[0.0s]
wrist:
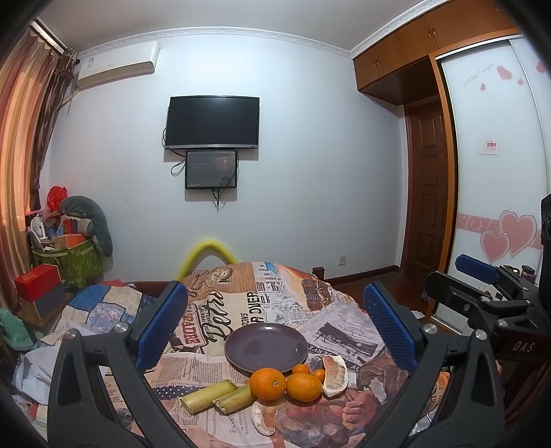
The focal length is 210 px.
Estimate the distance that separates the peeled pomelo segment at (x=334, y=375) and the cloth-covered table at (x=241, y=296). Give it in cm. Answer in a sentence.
That's roughly 46.5 cm.
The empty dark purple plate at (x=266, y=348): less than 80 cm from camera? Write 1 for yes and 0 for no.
1
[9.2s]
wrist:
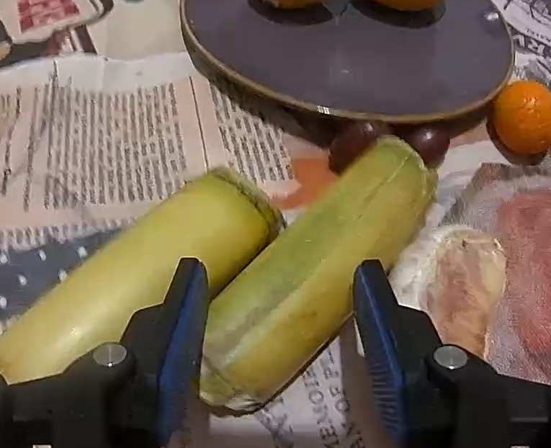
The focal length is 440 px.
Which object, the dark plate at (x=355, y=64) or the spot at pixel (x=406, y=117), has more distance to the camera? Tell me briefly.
The dark plate at (x=355, y=64), I'd say.
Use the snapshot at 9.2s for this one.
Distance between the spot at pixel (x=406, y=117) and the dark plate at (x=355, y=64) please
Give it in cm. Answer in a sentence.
It's about 5.8 cm.
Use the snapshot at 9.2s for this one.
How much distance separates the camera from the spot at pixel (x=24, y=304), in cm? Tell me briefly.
Roughly 14.2 cm from the viewpoint.
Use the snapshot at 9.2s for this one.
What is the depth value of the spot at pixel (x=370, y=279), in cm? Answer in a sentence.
The camera is 11.0 cm from the spot at pixel (x=370, y=279).
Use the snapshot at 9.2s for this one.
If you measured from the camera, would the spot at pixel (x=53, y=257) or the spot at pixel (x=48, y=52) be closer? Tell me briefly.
Looks like the spot at pixel (x=53, y=257).
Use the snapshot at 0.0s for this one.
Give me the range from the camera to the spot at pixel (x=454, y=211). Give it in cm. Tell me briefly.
Depth: 101.1 cm.
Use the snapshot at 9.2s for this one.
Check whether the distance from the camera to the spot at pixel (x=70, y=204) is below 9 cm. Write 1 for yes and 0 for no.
0
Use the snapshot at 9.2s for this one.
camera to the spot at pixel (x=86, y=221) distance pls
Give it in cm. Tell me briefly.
16.1 cm, roughly.
